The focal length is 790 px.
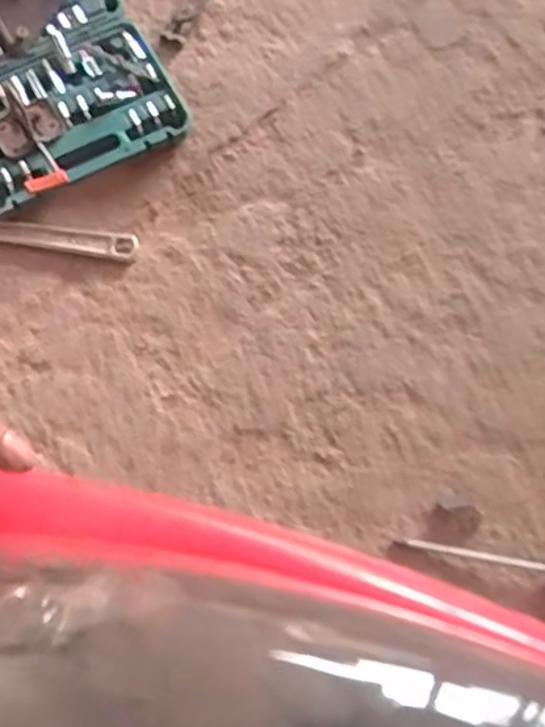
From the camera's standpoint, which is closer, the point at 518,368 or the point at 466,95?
the point at 518,368

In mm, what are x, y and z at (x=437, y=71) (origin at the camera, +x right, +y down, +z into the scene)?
(218, -386, 1055)

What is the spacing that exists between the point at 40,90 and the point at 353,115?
1.306 feet

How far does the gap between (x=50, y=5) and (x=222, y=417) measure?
1.897 feet

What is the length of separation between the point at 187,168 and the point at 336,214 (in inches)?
7.59

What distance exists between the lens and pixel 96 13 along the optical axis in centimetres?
100.5

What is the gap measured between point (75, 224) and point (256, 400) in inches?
12.05

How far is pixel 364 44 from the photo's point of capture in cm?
105.8

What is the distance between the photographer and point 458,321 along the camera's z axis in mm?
928

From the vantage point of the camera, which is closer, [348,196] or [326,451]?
[326,451]

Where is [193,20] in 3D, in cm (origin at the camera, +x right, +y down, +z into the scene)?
(-10.4, -45.1, 103.0)

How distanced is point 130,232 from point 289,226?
0.192 metres

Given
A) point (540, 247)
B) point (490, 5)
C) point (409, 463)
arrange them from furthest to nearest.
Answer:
point (490, 5)
point (540, 247)
point (409, 463)

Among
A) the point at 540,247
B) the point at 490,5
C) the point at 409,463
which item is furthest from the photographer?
the point at 490,5

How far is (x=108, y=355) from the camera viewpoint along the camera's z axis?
2.906 feet

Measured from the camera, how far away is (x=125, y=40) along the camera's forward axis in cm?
100.6

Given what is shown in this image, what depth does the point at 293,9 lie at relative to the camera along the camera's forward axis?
3.483 feet

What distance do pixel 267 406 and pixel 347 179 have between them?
0.314 metres

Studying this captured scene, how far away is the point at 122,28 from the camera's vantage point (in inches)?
39.66

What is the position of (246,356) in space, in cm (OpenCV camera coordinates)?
(-3.0, -0.8, 89.6)

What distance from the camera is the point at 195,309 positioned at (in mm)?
911

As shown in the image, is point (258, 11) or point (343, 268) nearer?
point (343, 268)

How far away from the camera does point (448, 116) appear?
104.9 cm
